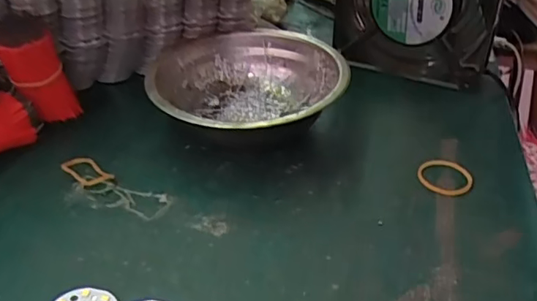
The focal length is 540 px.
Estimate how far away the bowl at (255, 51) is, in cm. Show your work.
Edge pixels: (148, 97), (349, 66)
Physical span ≈ 13.6 cm
Span in the image = √((349 − 148)² + (97 − 66)²) = 203 px
Distance from the camera = focal length × physical span / span in the image = 540 × 13.6 / 203 = 36.2 cm
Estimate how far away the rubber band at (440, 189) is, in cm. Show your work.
Edge pixels: (417, 170), (473, 185)
Physical span ≈ 3.5 cm
Span in the image = √((473 − 417)² + (185 − 170)²) = 58 px
Distance from the camera = focal length × physical span / span in the image = 540 × 3.5 / 58 = 32.6 cm
